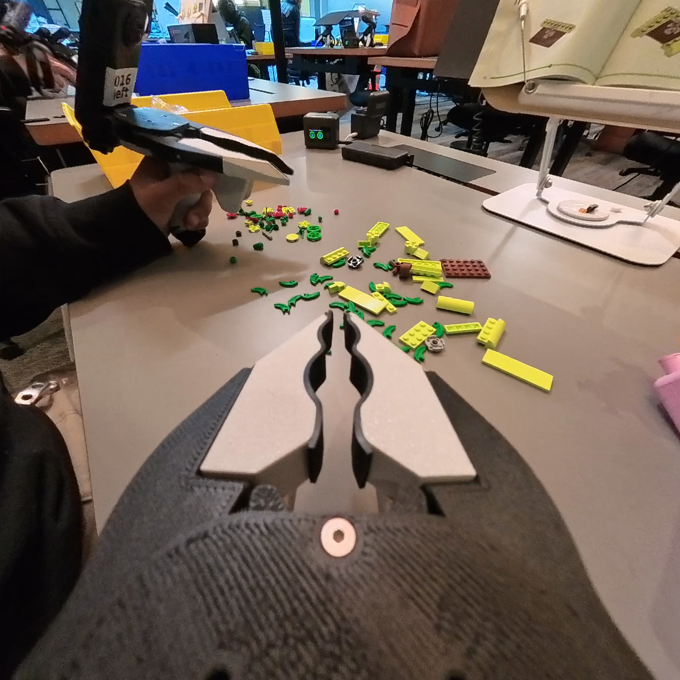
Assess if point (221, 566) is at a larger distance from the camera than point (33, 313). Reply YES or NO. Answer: NO
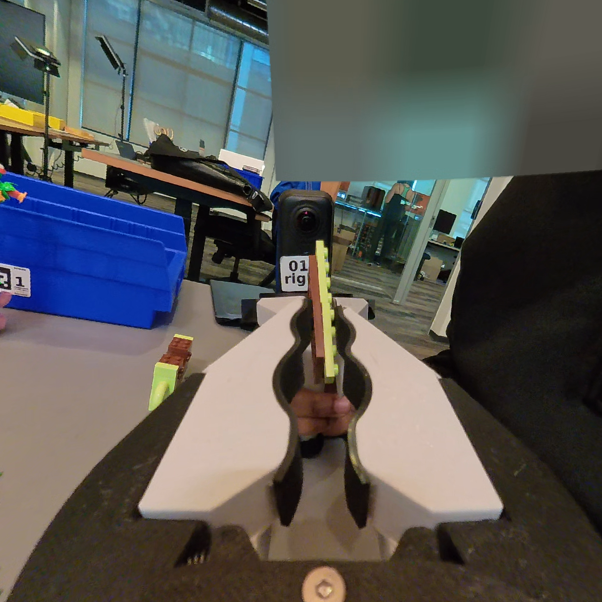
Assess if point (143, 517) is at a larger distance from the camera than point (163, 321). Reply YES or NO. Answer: NO
